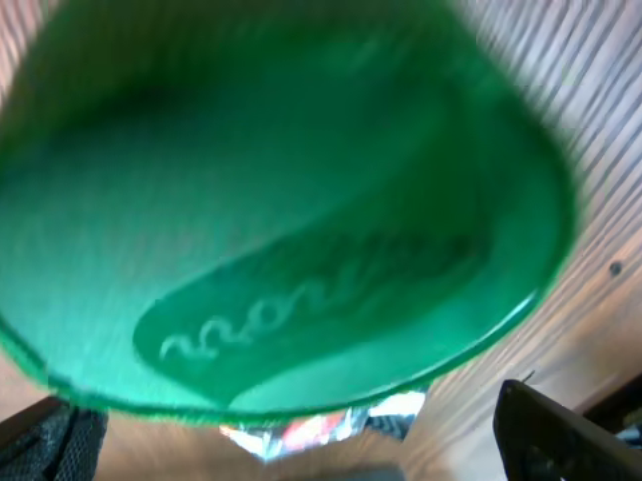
Which is farther out, pixel 472,401 or pixel 502,44? Use a full sentence.
Answer:
Of pixel 472,401 and pixel 502,44, the more distant from the viewpoint is pixel 472,401.
How far does pixel 567,307 lie from the point of view of this shot? Use a full sentence.
Answer:
The camera is separated from pixel 567,307 by 245 millimeters.
If you stretched a string from pixel 0,99 straight to pixel 589,357, how long would it be? Use a full sentence.
Answer:
The straight-line distance between pixel 0,99 and pixel 589,357 is 351 millimeters.
Estimate depth: pixel 137,421. Use a full sentence.
Answer:
The range from the camera to pixel 137,421 is 275 millimeters.
